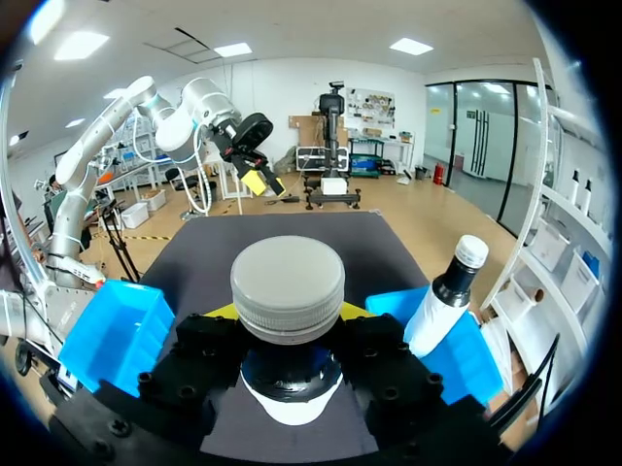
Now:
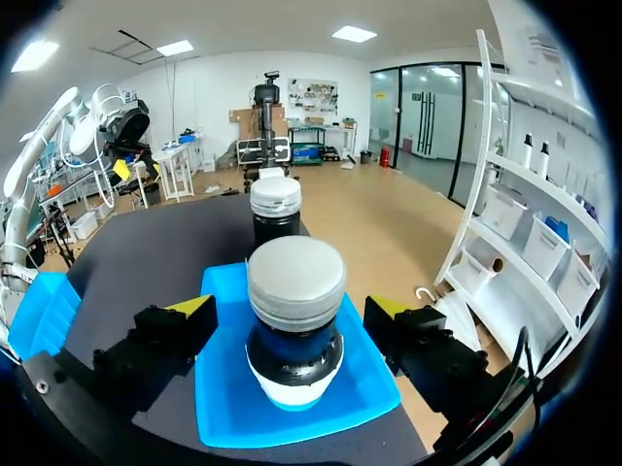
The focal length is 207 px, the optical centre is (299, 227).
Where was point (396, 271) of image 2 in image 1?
hidden
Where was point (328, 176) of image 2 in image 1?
[384, 189]
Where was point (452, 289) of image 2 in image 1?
[496, 315]
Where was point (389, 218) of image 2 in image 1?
[443, 239]
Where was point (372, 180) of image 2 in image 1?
[426, 197]
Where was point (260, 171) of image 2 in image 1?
[323, 180]
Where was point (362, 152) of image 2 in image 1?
[417, 168]
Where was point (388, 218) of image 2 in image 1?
[442, 239]
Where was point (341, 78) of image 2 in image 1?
[398, 90]
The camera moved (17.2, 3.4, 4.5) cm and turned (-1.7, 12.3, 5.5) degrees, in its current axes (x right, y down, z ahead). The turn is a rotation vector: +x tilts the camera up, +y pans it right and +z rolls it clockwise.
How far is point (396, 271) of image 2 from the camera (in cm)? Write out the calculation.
Same point in image 1: hidden, so can't triangulate
Estimated depth ≈ 143.3 cm
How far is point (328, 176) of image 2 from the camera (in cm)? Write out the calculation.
Same point in image 1: (384, 189)
Lens distortion: too large to triangulate
Estimated depth ≈ 326.2 cm
